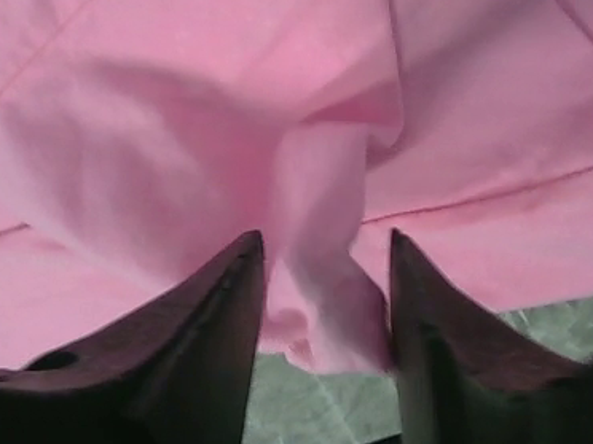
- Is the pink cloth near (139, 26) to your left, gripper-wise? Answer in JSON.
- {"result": true}
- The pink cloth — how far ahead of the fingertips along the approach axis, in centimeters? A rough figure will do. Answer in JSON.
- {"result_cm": 9}
